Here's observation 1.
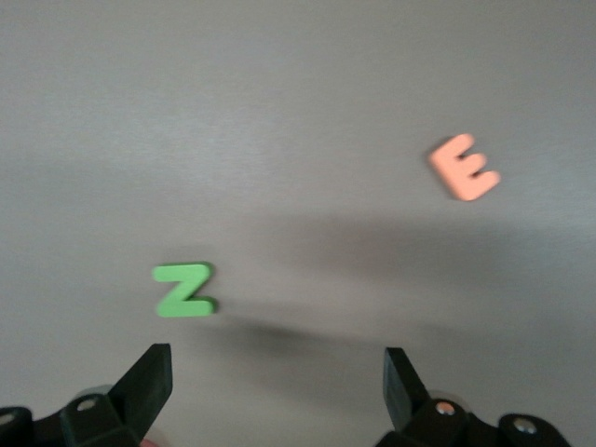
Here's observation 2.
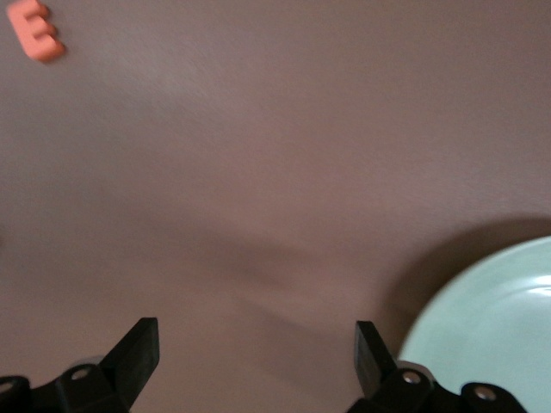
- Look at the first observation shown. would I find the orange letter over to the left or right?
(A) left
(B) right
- (B)
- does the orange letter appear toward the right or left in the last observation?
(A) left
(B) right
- (A)
